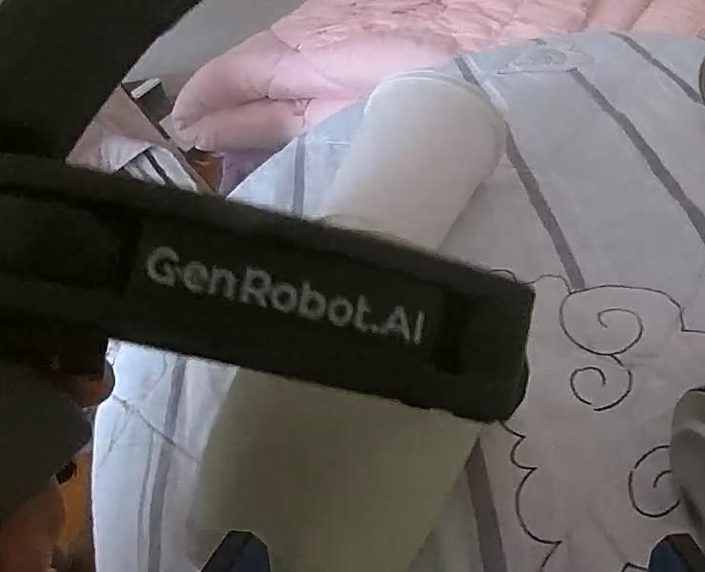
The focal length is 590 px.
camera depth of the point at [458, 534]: 7 inches.
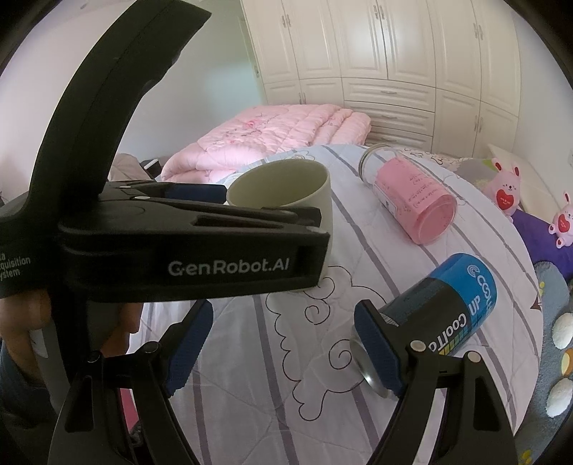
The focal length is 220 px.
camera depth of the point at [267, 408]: 5 inches.
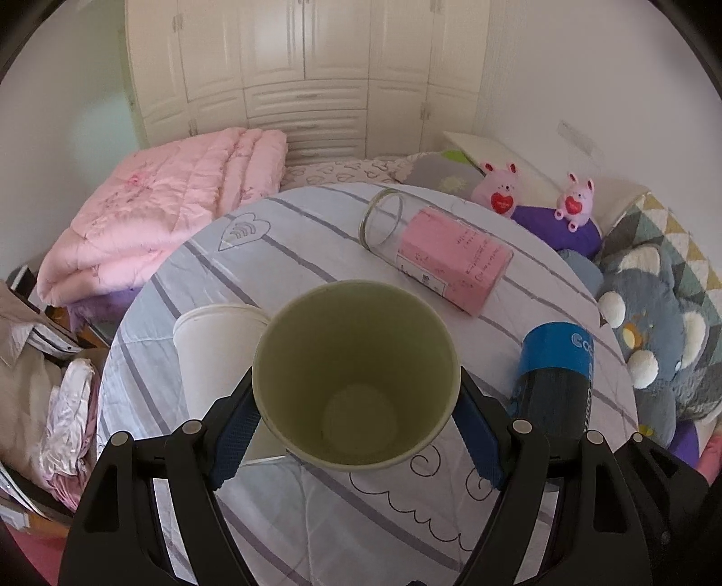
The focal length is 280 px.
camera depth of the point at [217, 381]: 5 inches.
